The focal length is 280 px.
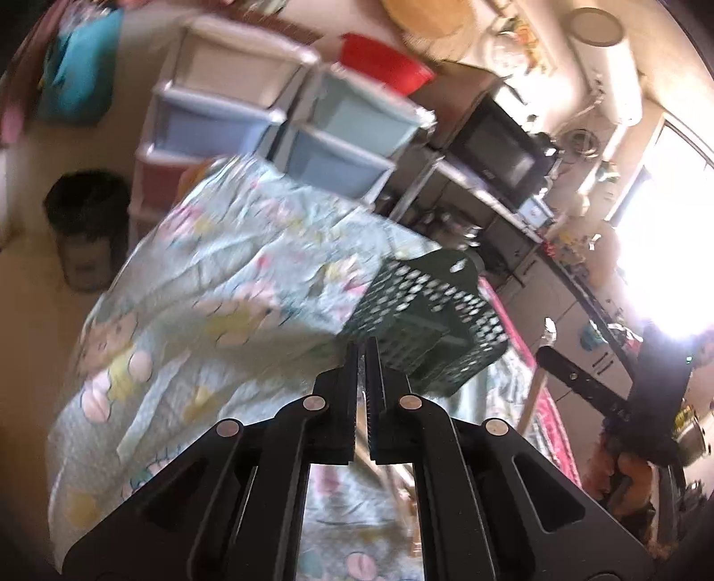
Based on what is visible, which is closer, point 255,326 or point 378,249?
point 255,326

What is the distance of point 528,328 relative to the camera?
1494 millimetres

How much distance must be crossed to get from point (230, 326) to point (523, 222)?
1.436 meters

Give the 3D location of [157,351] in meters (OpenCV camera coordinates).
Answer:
(-0.177, 0.059, 0.193)

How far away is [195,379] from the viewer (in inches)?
7.75

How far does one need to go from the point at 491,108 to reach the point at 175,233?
2.909 feet

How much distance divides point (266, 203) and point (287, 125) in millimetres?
299

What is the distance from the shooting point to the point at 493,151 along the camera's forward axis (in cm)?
74.4

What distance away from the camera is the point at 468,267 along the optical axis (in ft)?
0.980

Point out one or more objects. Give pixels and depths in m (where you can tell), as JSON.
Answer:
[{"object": "patterned cloth", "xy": [214, 268], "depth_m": 0.296}, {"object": "black bin", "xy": [87, 224]}, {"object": "microwave", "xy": [500, 148], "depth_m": 0.736}, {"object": "pale chopstick", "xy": [533, 393], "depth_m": 0.195}, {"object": "table stand stacked plastic drawers", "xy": [339, 130], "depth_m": 0.613}, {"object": "dark green perforated basket", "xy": [429, 317]}]

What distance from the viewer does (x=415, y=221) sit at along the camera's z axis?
3.928ft

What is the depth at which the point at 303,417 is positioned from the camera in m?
0.069

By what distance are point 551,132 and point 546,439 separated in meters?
1.869

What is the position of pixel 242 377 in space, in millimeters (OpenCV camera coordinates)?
(-103, 83, 223)

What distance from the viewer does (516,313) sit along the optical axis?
61.93 inches

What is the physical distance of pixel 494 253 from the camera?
151.3 centimetres

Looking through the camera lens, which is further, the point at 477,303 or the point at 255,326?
the point at 477,303

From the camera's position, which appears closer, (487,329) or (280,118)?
(487,329)
